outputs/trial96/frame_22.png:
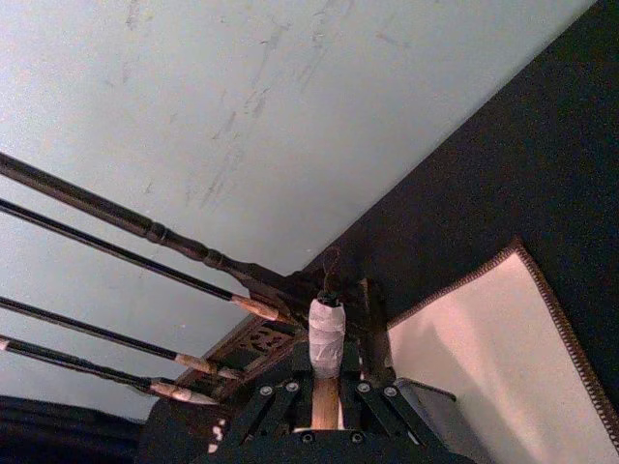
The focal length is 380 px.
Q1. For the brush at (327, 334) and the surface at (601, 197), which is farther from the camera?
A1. The surface at (601, 197) is further away.

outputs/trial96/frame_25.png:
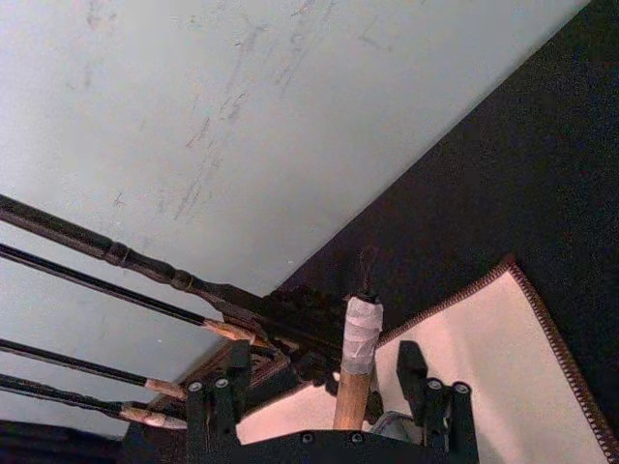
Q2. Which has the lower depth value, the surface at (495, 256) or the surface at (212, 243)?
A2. The surface at (495, 256), by the look of it.

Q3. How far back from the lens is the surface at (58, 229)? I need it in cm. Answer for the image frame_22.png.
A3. About 22.8 cm.

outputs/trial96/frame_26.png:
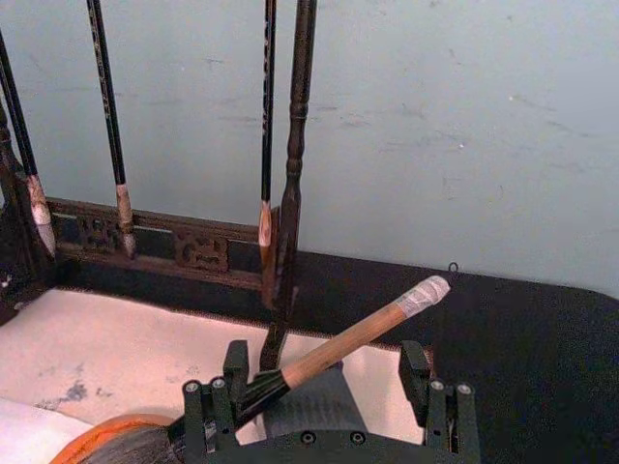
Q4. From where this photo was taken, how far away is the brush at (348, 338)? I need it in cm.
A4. Approximately 23.3 cm.

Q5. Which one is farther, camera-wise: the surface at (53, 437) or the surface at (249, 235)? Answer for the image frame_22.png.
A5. The farther one is the surface at (53, 437).

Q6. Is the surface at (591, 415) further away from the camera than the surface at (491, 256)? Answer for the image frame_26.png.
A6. No.

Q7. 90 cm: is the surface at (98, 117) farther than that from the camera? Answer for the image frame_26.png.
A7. No.

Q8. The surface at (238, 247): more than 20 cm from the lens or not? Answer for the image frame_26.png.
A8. Yes.

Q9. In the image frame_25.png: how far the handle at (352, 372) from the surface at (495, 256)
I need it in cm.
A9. Roughly 14.3 cm in a straight line.

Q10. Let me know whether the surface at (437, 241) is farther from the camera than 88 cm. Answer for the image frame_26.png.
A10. No.

